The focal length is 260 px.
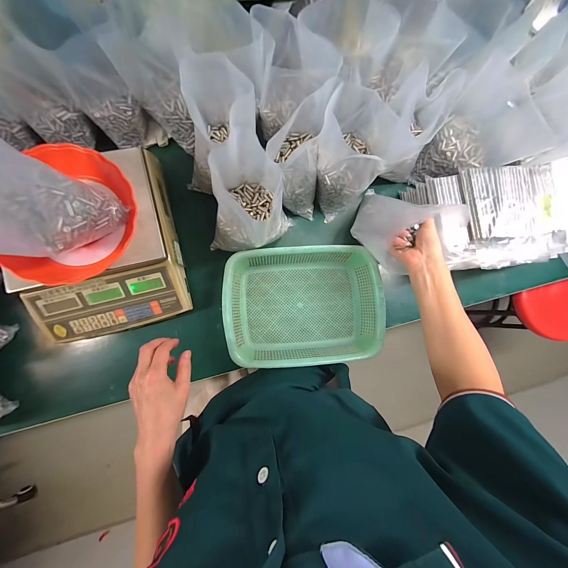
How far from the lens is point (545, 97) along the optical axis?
0.515 metres

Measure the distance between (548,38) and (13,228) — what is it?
0.858 metres

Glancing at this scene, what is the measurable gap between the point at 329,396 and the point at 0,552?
158.2 centimetres

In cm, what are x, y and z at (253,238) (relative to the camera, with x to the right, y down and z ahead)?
(-5.6, -8.2, 46.5)

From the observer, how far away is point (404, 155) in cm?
42.8

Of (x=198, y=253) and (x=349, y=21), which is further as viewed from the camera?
(x=198, y=253)

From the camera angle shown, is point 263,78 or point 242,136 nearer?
point 242,136

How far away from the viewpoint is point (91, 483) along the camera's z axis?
1.207m

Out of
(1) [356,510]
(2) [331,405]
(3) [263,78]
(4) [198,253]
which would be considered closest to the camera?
(1) [356,510]

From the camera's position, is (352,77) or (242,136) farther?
(352,77)

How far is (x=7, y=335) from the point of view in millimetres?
496

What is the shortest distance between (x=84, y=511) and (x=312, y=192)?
1678 millimetres

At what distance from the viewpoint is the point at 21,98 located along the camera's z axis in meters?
0.425

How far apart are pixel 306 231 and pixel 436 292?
0.296 m

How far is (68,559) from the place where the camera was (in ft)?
3.575

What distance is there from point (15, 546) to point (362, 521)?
5.471ft

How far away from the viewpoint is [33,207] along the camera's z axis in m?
0.334

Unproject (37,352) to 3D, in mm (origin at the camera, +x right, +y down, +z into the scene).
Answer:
(-530, 148, 555)

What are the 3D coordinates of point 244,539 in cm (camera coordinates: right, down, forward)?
(-2.6, 16.6, 16.7)

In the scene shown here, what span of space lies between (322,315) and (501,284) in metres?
0.423

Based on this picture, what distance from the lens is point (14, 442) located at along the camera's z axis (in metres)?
1.083

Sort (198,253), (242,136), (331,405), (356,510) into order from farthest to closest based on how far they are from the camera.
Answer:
1. (198,253)
2. (242,136)
3. (331,405)
4. (356,510)

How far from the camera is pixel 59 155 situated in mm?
400
